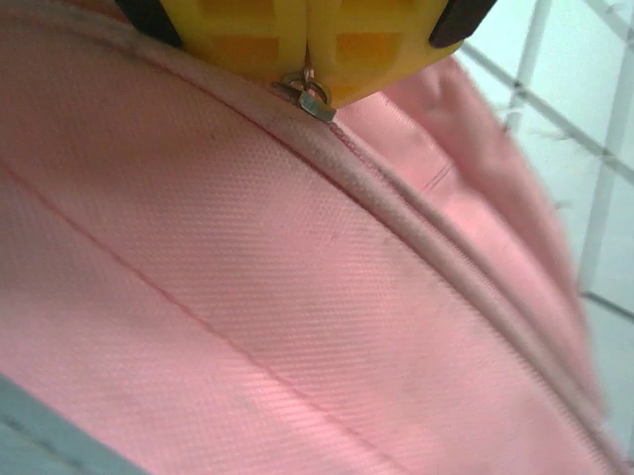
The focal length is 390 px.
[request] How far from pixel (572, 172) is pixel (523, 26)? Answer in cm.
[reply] 10.1
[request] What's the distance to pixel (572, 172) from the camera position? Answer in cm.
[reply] 26.4
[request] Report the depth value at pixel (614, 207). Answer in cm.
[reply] 28.4
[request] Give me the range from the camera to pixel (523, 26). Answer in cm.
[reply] 24.7
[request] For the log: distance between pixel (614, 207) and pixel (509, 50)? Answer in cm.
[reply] 14.3
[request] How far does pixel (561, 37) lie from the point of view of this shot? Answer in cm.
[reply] 26.3
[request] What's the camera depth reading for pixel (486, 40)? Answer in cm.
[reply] 23.2
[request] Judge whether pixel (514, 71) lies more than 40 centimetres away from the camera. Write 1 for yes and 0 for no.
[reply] 0
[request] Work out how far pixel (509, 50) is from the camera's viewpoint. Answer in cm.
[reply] 24.0
